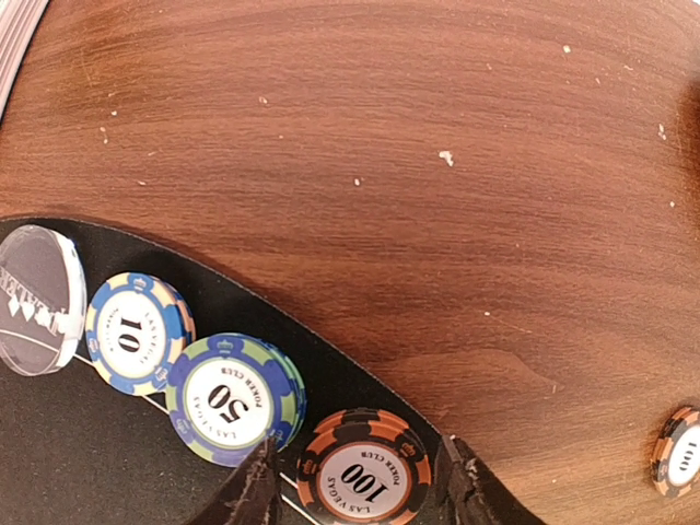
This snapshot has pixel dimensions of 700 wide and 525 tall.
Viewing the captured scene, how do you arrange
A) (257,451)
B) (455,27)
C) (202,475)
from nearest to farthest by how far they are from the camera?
(257,451) → (202,475) → (455,27)

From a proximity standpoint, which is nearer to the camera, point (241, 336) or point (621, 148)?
point (241, 336)

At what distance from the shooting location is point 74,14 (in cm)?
13.8

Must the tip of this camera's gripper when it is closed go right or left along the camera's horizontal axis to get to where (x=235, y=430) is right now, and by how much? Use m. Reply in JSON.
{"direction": "left", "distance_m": 0.036}

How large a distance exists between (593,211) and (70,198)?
8.22 inches

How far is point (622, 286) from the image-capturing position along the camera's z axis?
0.116 m

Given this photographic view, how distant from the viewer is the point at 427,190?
4.75 inches

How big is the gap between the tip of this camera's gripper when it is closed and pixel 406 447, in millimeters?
14

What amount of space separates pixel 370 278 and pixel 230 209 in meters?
0.052

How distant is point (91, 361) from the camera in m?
0.110

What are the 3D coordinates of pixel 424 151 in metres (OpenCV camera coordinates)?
(0.024, -0.037, 0.123)

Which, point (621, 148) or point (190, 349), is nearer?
point (190, 349)

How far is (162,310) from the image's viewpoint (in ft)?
0.337

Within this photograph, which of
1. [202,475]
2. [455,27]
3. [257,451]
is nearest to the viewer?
[257,451]

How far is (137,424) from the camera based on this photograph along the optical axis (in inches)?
4.21

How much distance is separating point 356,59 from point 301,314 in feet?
0.316

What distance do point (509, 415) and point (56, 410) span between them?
172 mm

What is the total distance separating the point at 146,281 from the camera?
0.341ft

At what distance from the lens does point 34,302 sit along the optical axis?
0.105m

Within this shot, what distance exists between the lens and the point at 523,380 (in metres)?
0.112

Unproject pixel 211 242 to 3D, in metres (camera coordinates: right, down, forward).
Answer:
(-0.048, -0.006, 0.119)

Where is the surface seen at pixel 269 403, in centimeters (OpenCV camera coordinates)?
(-2.4, 3.9, 9.5)

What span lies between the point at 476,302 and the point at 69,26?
9.82 inches

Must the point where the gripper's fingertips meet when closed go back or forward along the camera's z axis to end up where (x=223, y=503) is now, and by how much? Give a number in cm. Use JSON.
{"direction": "back", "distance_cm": 3.1}

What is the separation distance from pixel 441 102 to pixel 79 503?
0.718 ft

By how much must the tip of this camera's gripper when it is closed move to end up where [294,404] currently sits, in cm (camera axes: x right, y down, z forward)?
(-1.8, -1.5, 0.4)
